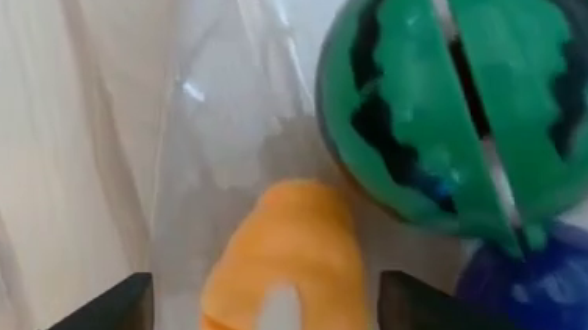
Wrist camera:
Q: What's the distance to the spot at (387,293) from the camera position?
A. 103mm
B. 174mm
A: A. 103mm
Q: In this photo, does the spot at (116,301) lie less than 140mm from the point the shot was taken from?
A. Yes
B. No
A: A. Yes
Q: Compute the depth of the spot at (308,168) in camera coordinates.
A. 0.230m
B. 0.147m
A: B. 0.147m
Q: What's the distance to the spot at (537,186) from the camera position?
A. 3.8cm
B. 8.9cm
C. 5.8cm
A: B. 8.9cm
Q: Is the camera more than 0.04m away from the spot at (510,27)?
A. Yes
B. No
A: A. Yes
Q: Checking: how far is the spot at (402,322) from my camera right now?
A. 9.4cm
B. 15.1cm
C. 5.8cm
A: A. 9.4cm
